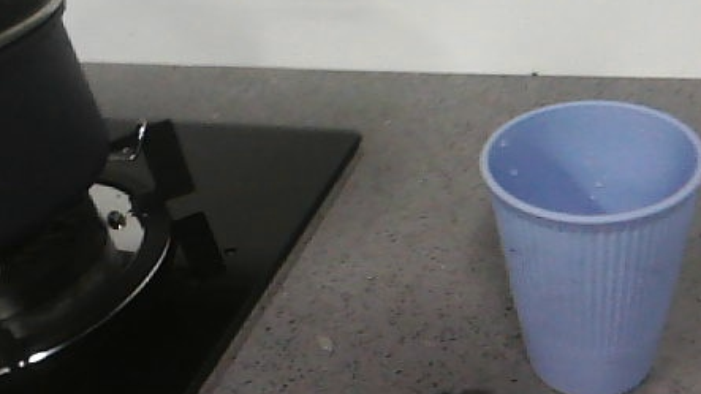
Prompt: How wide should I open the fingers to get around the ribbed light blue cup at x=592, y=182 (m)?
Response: 0.070 m

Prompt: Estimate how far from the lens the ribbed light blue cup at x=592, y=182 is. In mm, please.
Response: 330 mm

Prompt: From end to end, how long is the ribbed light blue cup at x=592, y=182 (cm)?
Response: 11.8 cm

